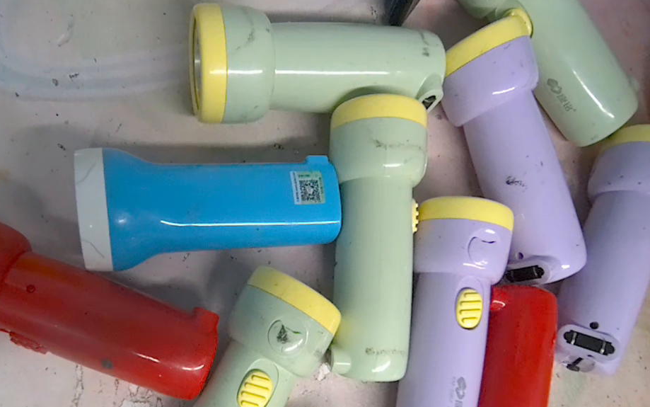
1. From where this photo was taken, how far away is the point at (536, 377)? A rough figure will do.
23 cm
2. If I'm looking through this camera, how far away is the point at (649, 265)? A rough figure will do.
26 cm
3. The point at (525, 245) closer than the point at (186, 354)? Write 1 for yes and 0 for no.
0
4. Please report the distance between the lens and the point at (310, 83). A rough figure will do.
23 cm
